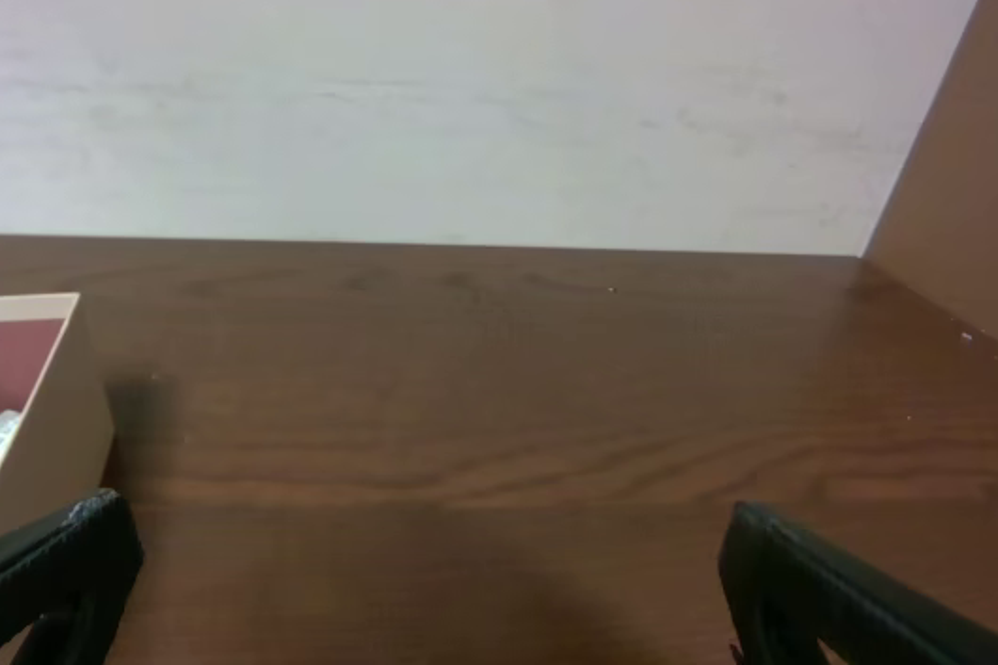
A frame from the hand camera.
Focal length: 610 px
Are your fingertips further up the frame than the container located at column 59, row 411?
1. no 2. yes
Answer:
1. no
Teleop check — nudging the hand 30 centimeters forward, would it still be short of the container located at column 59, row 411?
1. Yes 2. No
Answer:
2. No
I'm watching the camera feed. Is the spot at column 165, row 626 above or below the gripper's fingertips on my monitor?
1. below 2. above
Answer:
1. below
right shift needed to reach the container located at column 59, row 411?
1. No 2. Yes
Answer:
1. No
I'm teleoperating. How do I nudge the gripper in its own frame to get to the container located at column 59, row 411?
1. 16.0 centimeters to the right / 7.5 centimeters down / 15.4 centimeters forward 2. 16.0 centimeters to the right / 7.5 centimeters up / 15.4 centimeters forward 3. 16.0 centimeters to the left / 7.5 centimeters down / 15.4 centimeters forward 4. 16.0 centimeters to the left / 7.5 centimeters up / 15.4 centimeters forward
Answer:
3. 16.0 centimeters to the left / 7.5 centimeters down / 15.4 centimeters forward
